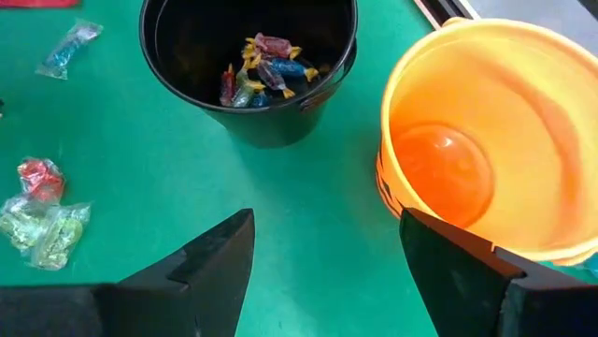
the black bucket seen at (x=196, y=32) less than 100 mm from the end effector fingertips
no
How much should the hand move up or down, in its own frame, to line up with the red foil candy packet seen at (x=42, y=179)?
Shift 52 mm down.
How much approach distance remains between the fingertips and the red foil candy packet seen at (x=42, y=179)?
Still 163 mm.
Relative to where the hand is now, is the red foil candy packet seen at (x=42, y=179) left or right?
From what I can see, left.
